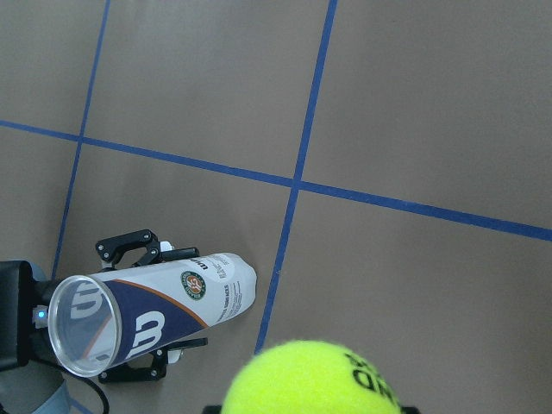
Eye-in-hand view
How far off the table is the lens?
~16.1 in.
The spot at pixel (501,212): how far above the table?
~0.0 in.
